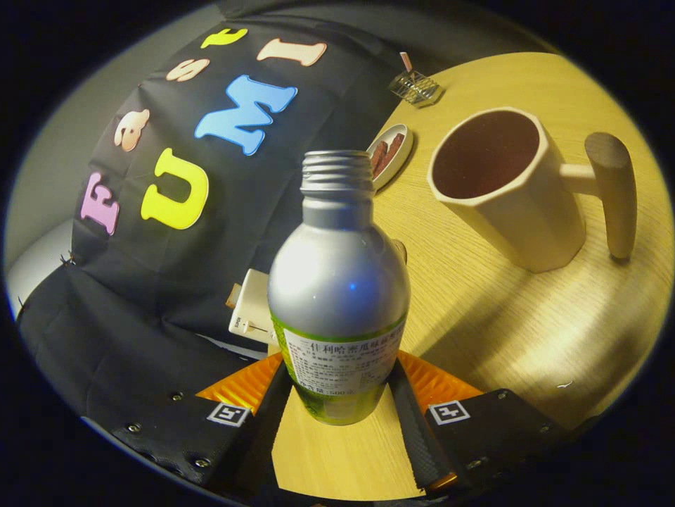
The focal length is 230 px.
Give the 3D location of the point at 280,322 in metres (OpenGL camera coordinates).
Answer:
(-0.023, -0.032, -0.088)

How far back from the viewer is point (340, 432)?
21.5cm

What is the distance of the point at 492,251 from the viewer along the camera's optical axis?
183 mm

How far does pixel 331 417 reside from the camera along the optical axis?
114 millimetres

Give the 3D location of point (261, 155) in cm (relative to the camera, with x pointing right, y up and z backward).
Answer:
(-25.6, 37.8, -68.3)

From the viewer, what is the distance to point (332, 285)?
0.08 metres

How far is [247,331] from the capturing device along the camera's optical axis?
1.532 feet

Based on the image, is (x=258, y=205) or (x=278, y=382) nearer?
(x=278, y=382)

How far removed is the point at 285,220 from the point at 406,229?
524 mm

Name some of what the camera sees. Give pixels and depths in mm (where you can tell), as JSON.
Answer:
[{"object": "small wire rack", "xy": [415, 87]}, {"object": "small white dish", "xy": [391, 153]}, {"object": "wooden table", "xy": [517, 331], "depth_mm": 127}, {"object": "wooden handle", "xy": [612, 193]}, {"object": "cream cup", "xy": [503, 190]}, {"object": "silver aluminium bottle", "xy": [339, 282], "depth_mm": 77}]

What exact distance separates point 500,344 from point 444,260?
12.7 centimetres

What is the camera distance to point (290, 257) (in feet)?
0.28

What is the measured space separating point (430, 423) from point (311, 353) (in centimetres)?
5.9

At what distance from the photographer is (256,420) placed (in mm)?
64

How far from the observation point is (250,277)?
0.53 m

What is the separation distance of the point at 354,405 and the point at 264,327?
0.42 metres

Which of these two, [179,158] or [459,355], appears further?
[179,158]

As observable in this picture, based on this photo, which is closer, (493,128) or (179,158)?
(493,128)
